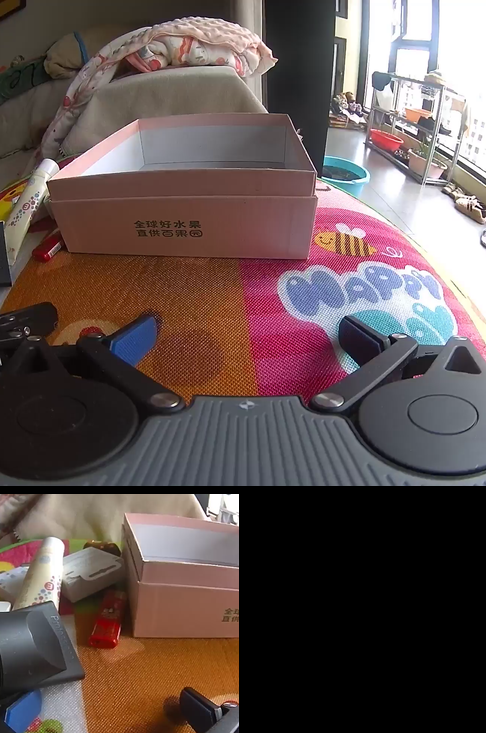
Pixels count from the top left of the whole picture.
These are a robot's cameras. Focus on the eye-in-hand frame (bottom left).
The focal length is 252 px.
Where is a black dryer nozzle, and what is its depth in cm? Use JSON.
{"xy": [18, 651], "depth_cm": 11.6}
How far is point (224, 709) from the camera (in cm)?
9.4
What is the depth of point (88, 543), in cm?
38.1
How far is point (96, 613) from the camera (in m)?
0.239
